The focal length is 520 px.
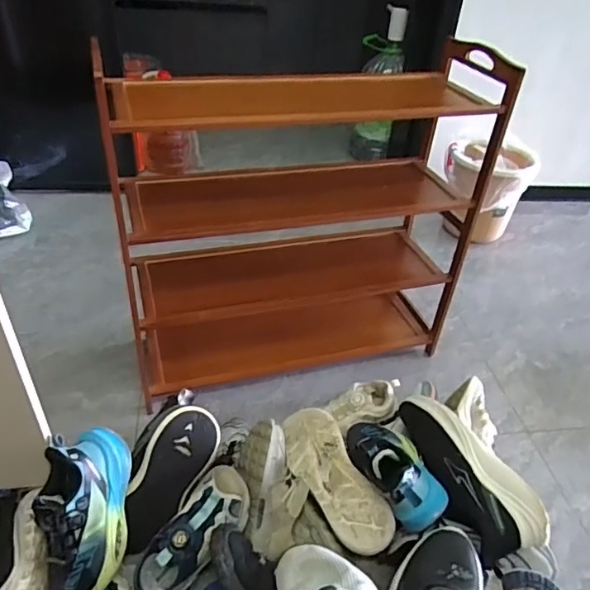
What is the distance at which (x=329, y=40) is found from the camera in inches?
98.76

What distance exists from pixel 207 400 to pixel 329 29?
208.0 cm

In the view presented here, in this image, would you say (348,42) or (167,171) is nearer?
(167,171)

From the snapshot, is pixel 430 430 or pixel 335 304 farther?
pixel 335 304

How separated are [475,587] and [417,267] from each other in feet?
2.131

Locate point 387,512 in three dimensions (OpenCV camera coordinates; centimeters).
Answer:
(14.1, 33.2, 79.2)

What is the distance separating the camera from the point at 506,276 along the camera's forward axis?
1.565 m

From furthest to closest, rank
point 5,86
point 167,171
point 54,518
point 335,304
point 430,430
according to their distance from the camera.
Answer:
point 5,86
point 167,171
point 335,304
point 430,430
point 54,518

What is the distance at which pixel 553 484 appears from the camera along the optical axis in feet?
3.136

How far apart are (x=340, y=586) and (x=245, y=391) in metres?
0.522

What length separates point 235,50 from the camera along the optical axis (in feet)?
8.366

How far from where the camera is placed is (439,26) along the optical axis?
1.543m

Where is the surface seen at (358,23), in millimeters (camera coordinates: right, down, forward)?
(304, -1304, 2494)

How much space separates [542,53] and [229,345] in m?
1.580

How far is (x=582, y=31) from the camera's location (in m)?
1.754

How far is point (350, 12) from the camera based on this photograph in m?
2.456

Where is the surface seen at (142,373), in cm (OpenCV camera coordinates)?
(-29.3, 15.2, 99.9)

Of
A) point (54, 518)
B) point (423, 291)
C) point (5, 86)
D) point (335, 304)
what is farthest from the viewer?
point (5, 86)

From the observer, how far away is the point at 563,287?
149.9 centimetres

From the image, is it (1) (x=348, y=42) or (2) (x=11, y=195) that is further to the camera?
(1) (x=348, y=42)

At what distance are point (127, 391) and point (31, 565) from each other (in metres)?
0.425

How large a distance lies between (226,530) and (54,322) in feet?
2.362

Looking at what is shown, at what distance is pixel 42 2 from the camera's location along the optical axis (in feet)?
7.315
